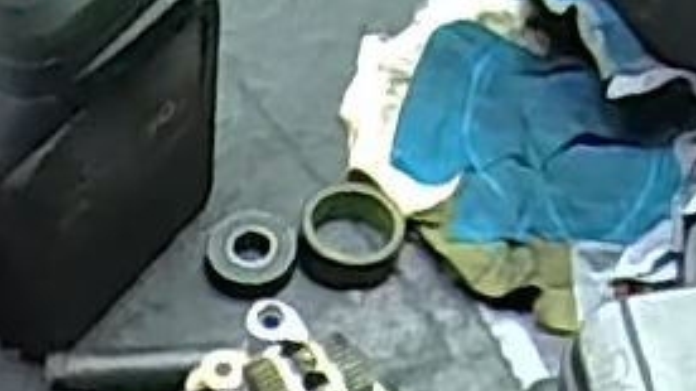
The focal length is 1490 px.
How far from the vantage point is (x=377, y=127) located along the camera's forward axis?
2.071 feet

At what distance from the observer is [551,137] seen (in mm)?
628

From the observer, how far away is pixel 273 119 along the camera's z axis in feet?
2.127

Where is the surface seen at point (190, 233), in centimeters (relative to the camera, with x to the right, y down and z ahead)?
(-6.4, 1.5, 60.5)

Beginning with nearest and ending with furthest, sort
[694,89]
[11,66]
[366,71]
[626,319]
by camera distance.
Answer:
[626,319], [11,66], [694,89], [366,71]

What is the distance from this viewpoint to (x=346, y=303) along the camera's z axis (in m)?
0.587

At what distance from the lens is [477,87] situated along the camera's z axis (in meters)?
0.647

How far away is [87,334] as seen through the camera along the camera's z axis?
0.570 m

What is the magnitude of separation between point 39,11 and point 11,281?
116 mm

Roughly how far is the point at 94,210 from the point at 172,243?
3.33 inches

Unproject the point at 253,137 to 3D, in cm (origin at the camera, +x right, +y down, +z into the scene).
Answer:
(-4.1, -2.5, 64.1)

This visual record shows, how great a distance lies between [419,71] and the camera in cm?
65.0

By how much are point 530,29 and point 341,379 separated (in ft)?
0.862

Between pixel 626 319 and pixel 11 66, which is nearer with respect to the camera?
pixel 626 319

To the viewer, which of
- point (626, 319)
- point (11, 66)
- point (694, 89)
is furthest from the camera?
point (694, 89)

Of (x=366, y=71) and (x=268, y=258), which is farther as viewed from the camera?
(x=366, y=71)

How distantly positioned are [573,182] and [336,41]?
0.134 metres

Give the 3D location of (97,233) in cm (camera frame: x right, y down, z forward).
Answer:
(-9.0, 1.4, 53.4)

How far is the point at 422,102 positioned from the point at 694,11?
125 mm

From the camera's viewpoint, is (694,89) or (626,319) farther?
(694,89)

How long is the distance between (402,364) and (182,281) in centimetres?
9.3

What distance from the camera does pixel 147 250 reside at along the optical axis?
0.587m

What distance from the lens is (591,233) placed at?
1.972 ft
